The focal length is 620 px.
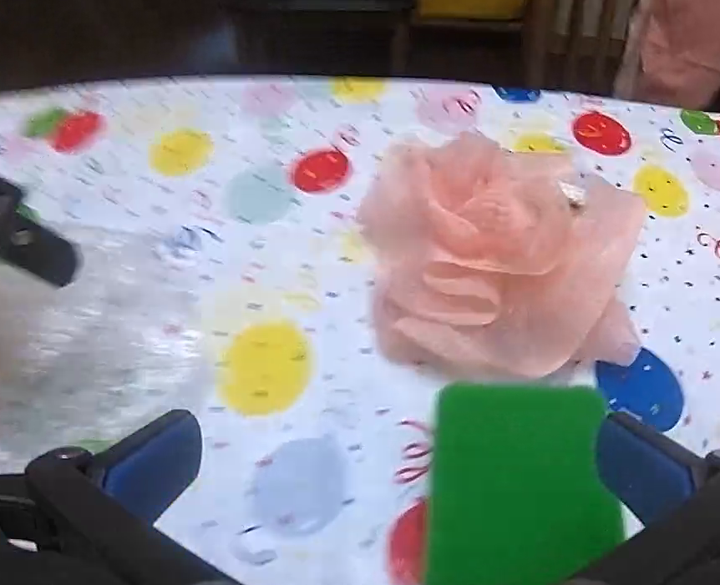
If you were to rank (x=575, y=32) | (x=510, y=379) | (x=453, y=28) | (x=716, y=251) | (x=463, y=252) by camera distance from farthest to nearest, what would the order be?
(x=453, y=28) → (x=575, y=32) → (x=716, y=251) → (x=510, y=379) → (x=463, y=252)

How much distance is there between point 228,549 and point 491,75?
1.751 meters

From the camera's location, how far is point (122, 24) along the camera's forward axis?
2.091 meters

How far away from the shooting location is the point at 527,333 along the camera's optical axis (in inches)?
9.87

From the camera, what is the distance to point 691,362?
28.1 cm

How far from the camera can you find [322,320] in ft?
0.983

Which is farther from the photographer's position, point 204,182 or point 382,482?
point 204,182

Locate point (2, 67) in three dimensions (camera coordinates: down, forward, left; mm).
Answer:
(-822, 1940, 1346)

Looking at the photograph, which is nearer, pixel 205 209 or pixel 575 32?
pixel 205 209

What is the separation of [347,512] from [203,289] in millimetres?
137

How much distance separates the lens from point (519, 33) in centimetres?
186.4

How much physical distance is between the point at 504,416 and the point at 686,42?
31.37 inches

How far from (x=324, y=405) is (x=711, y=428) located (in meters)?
0.182

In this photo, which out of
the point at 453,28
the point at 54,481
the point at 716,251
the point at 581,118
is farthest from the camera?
the point at 453,28

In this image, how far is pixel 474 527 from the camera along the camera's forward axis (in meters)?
0.195

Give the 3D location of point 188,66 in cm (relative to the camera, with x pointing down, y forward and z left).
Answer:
(-72.1, 186.2, 56.0)

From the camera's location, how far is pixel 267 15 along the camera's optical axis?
4.093ft

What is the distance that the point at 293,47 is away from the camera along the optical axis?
1.707 m

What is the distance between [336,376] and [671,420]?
158 millimetres

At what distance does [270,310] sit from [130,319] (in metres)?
0.072

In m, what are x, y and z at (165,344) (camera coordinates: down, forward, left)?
(0.025, 0.290, 0.094)

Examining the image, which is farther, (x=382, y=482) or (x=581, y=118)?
(x=581, y=118)

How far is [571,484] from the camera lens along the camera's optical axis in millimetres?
202
